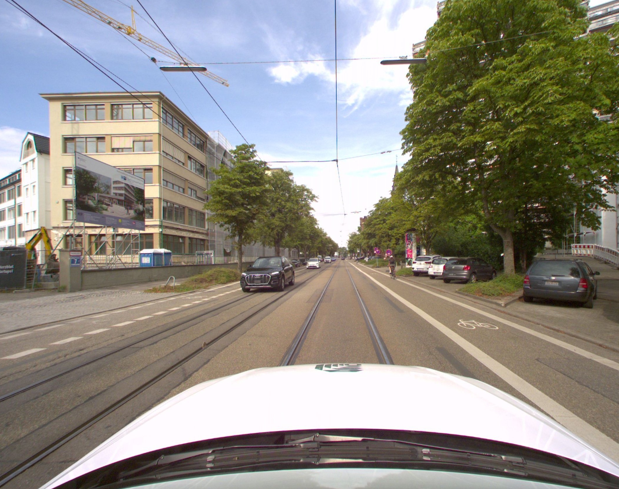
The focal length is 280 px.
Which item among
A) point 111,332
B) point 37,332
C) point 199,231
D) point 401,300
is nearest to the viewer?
point 111,332

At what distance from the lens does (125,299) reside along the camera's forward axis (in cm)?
1254

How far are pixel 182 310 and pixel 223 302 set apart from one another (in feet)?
4.63

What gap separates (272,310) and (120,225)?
14580 mm

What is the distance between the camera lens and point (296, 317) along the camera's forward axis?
732cm

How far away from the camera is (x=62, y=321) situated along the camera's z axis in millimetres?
8489

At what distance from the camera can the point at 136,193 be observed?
20072 mm

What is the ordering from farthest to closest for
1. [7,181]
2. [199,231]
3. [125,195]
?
[7,181] → [199,231] → [125,195]

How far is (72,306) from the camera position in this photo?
35.8 feet

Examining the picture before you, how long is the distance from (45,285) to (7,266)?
1.59 metres

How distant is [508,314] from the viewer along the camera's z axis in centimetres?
714

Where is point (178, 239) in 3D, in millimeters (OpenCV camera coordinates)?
(-17411, -658, 40175)

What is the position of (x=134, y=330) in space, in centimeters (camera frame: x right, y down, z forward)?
(-383, 189, 661)

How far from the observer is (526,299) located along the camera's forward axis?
863cm

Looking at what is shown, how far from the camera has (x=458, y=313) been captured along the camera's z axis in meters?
7.19

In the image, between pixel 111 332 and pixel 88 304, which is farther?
pixel 88 304

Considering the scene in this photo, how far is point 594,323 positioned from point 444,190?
1196cm

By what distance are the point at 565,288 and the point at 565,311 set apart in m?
0.78

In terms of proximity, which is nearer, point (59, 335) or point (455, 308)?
point (59, 335)

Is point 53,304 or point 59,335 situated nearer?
point 59,335

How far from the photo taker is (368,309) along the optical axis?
7951mm

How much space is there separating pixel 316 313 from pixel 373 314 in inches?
60.6

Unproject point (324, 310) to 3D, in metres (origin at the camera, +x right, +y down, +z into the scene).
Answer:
(0.47, 1.86, 7.95)
